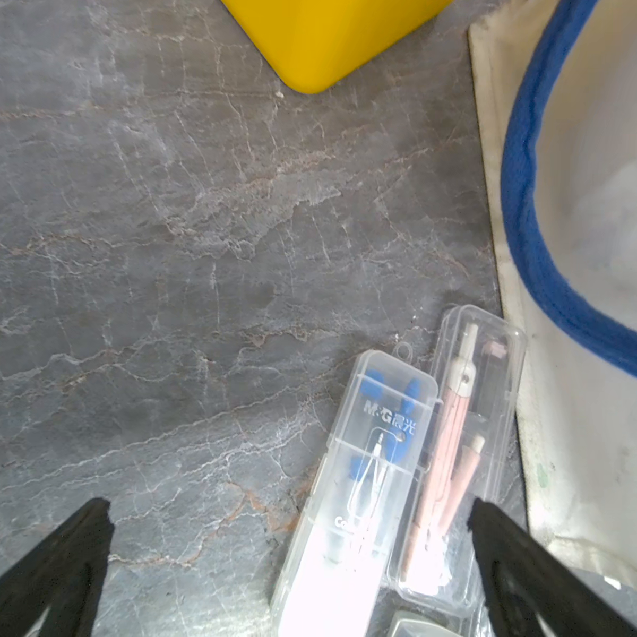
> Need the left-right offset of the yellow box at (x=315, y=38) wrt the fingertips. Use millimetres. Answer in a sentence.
The lateral move that lines the hand up with the yellow box at (x=315, y=38) is 12 mm right.
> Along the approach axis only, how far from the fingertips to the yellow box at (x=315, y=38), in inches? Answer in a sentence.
In the gripper's forward direction, the gap from the tips to the yellow box at (x=315, y=38) measures 5.6 in.
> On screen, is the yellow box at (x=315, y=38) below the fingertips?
No.
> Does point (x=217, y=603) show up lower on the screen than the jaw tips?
Yes.
